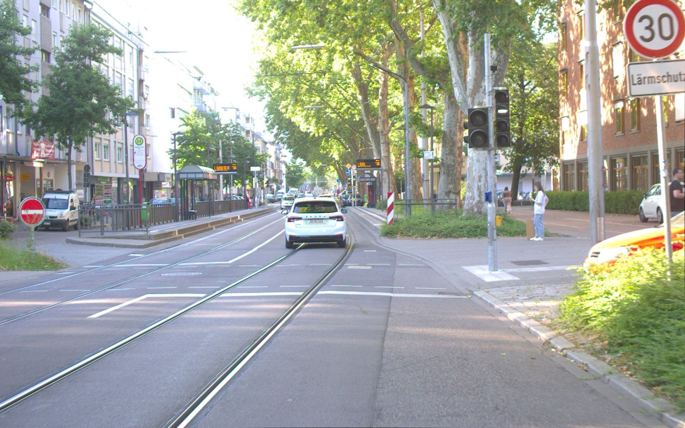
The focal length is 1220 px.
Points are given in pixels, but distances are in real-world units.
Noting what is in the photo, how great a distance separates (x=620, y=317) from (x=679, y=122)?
47832 millimetres

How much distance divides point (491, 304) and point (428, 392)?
26.5ft

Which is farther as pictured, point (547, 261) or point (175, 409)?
point (547, 261)

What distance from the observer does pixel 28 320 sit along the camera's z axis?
15.3 meters

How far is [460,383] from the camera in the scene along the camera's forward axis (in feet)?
32.8

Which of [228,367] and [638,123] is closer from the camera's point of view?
[228,367]

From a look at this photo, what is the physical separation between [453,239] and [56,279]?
15381 mm

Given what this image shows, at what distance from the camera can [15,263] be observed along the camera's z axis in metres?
26.6

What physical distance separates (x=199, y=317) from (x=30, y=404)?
6284mm

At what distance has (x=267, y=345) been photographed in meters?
12.4

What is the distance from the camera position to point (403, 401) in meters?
9.08

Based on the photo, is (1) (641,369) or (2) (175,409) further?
(1) (641,369)

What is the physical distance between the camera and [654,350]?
33.8ft

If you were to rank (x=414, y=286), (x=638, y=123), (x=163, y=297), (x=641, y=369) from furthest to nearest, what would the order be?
(x=638, y=123)
(x=414, y=286)
(x=163, y=297)
(x=641, y=369)

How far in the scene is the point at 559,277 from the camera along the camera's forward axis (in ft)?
69.6

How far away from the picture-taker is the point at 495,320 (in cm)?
1509

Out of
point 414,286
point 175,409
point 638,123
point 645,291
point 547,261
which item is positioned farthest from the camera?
point 638,123

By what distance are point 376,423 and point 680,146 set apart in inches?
2007

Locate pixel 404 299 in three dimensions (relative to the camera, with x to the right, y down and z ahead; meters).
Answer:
(0.94, 1.30, 17.94)

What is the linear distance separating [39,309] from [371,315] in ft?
15.8

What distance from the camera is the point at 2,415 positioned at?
28.6 ft

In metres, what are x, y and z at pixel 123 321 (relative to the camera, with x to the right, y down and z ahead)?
(-2.63, 1.35, 14.81)

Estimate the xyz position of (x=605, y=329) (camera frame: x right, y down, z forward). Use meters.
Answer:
(2.60, 1.17, 11.95)
